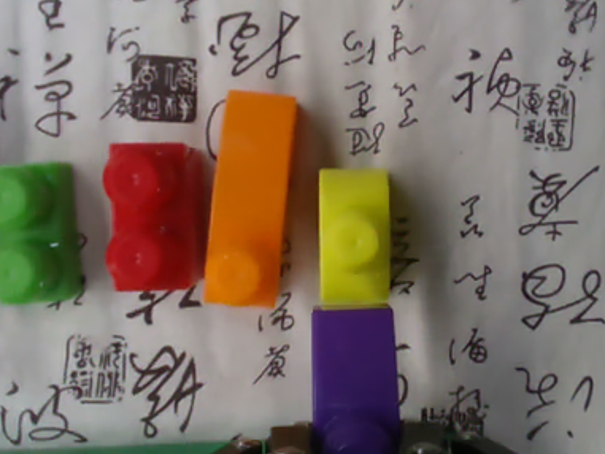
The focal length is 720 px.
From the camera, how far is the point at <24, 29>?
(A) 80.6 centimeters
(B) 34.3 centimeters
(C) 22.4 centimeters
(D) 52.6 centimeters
(B) 34.3 centimeters
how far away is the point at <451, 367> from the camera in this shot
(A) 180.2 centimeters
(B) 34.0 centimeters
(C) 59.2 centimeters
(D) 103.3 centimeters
(B) 34.0 centimeters
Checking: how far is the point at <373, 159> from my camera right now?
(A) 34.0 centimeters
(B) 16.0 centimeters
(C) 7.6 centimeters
(A) 34.0 centimeters
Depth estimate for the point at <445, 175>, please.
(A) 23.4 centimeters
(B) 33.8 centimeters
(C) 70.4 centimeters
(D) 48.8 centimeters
(B) 33.8 centimeters
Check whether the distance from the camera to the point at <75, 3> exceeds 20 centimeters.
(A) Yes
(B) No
(A) Yes
